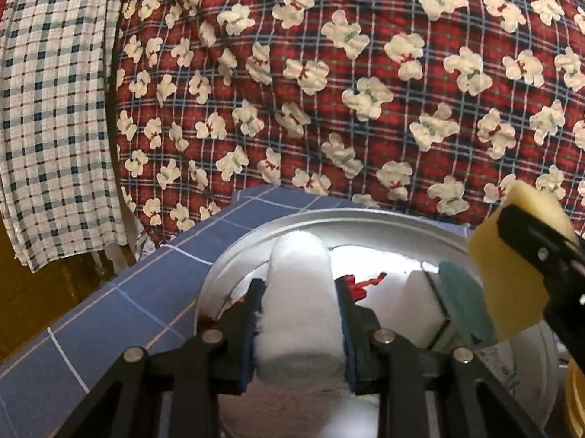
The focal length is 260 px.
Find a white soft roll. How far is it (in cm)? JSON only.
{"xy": [299, 340], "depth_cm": 7.7}
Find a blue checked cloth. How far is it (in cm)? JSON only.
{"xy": [145, 307], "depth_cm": 20.9}
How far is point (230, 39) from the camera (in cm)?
38.9
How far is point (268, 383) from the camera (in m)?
0.080
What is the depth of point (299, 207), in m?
0.436
